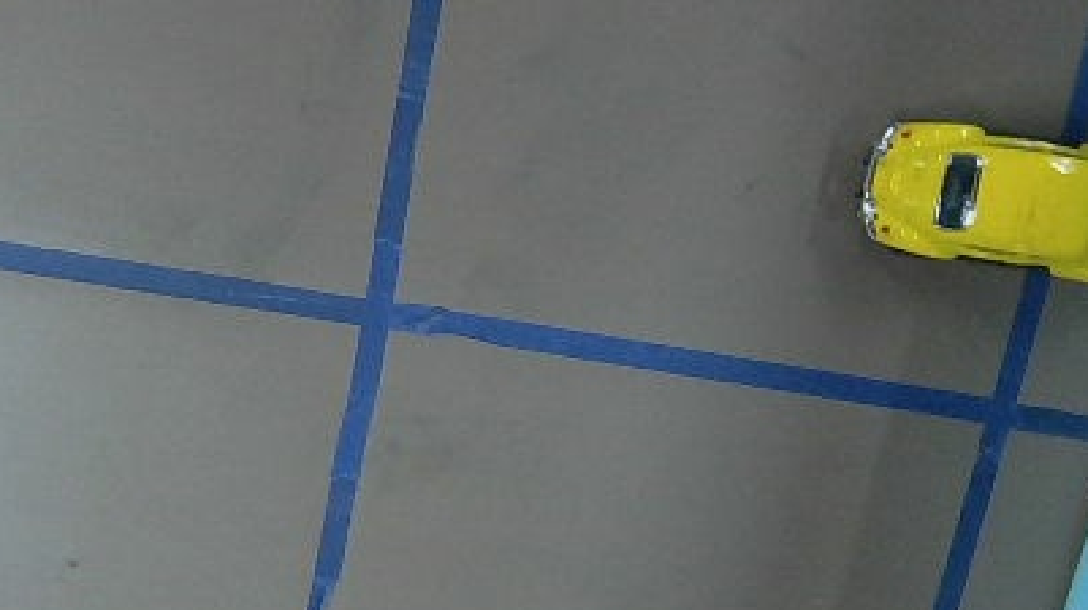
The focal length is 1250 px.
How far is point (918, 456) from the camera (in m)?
0.478
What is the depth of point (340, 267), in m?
0.449
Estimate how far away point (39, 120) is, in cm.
43.2
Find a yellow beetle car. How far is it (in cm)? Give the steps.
Pixel: (948, 191)
Edges: (1005, 260), (1024, 140)
Size in the image = √((1024 − 1005)² + (260 − 140)²) = 121 px
Physical size ≈ 4.1 cm
Distance from the camera = focal length × physical size / size in the image = 1250 × 4.1 / 121 = 42.4 cm
